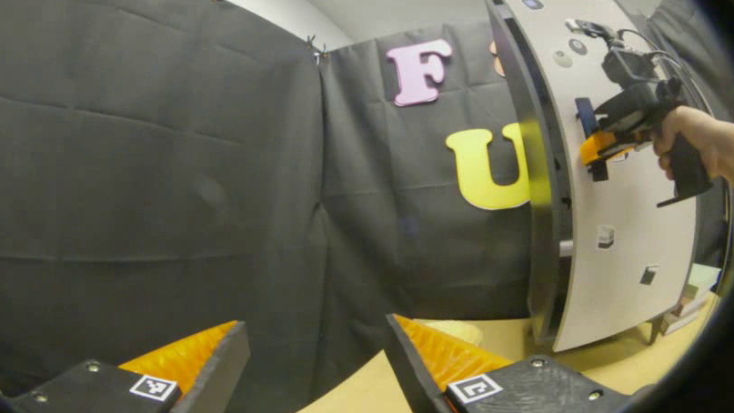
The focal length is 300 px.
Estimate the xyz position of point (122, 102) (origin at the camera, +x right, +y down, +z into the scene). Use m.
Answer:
(-0.617, -0.292, 0.498)

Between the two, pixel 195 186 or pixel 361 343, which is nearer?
pixel 195 186

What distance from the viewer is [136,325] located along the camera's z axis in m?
0.48

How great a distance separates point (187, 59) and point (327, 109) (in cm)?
67.4

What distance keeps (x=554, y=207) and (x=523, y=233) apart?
17.88 inches

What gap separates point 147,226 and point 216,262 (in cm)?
23.9

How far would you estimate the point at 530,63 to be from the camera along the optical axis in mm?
487

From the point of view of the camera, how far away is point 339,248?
3.691 ft

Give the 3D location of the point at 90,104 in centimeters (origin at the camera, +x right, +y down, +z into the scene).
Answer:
(-65.5, -26.5, 41.4)

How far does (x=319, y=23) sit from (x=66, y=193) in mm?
2599

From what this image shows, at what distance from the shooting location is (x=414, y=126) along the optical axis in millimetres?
1068

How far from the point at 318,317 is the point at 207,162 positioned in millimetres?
774

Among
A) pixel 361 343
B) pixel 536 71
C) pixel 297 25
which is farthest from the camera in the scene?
pixel 297 25

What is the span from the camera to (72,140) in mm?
381

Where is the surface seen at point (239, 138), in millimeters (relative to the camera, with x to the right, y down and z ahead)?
(-415, -250, 860)

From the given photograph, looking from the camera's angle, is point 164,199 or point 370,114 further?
point 370,114

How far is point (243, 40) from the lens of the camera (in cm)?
89.7

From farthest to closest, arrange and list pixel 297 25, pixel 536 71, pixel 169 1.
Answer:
1. pixel 297 25
2. pixel 169 1
3. pixel 536 71

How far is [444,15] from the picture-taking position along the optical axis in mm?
2268

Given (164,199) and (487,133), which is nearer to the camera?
(164,199)

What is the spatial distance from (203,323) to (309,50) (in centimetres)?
148.7

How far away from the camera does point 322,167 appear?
118.1 centimetres

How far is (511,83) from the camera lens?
2.203ft
